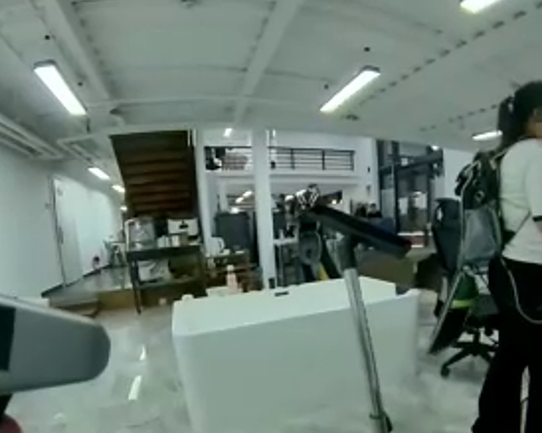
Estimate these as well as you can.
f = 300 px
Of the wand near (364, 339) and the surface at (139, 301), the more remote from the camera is the surface at (139, 301).
